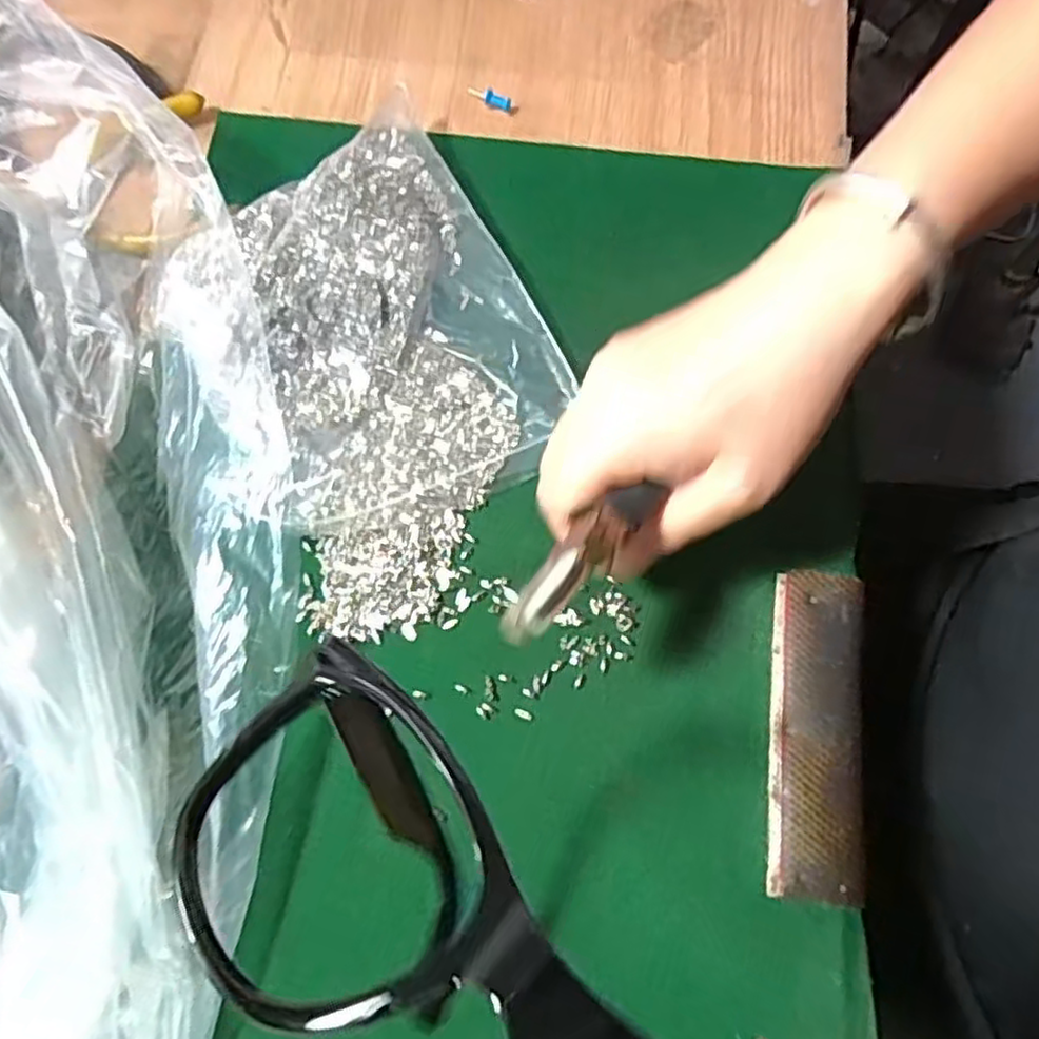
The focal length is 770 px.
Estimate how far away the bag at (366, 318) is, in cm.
33.0
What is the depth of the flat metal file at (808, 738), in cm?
28.7
